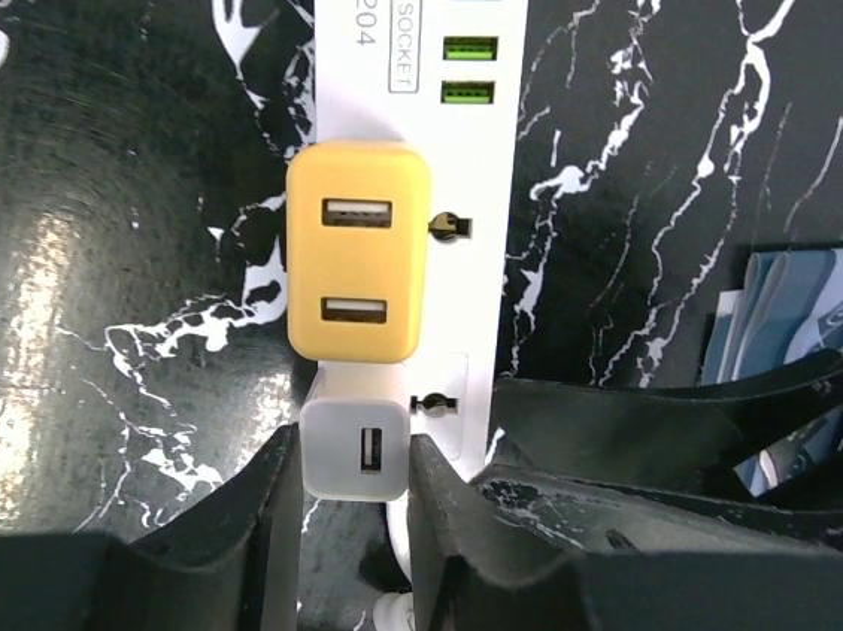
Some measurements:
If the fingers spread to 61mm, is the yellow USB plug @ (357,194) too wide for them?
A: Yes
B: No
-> B
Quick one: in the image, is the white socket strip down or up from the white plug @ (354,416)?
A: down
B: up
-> B
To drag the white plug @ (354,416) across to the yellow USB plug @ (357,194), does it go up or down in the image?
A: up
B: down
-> A
